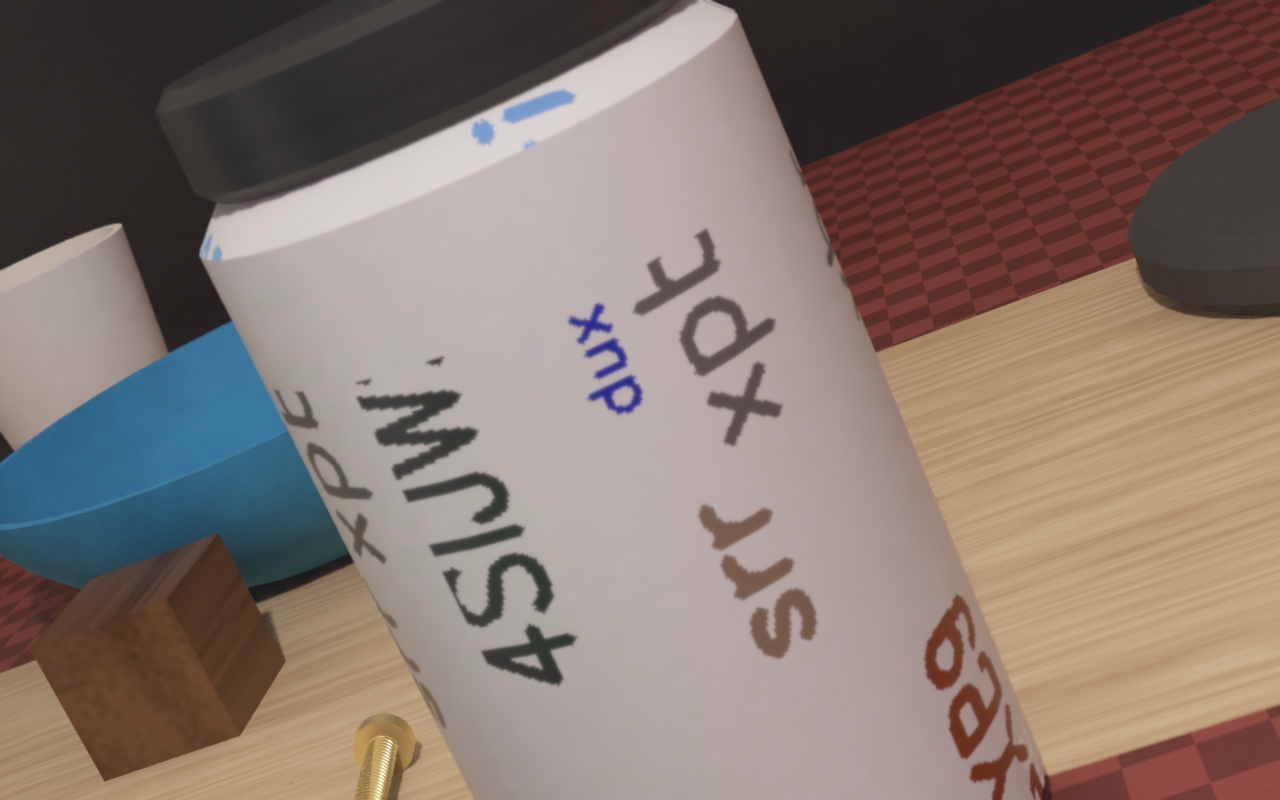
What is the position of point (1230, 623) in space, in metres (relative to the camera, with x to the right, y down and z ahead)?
(0.089, 0.034, 0.310)

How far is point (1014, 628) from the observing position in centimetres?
33.7

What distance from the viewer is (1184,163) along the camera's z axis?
47.5cm

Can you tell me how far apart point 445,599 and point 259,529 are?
0.244 m

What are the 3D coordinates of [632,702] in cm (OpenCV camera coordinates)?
(-0.1, 3.6, 24.4)

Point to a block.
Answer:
(160, 658)

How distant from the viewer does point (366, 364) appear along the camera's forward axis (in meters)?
0.236

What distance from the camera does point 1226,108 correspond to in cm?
57.2

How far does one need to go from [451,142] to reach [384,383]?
1.15 inches

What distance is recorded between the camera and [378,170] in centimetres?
22.9

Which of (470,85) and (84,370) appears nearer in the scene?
(470,85)

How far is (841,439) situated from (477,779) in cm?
6.6

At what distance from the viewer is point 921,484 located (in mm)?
266

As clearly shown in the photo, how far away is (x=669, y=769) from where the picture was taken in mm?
247

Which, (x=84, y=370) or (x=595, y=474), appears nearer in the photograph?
(x=595, y=474)

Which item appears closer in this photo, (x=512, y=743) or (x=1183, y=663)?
(x=512, y=743)

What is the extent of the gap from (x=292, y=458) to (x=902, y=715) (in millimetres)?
246

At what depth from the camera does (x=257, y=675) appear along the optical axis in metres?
0.456
